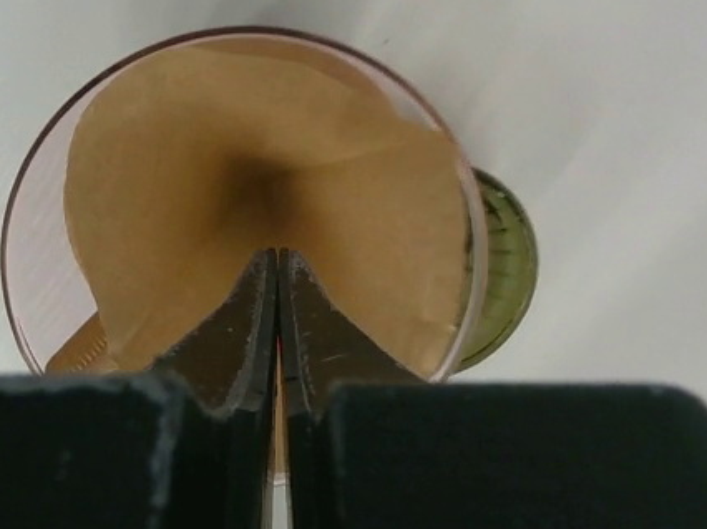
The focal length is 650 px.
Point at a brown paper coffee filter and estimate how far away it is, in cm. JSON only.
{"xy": [166, 179], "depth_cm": 17.7}
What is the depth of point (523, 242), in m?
0.30
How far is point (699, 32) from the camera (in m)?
0.37
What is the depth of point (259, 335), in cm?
9.2
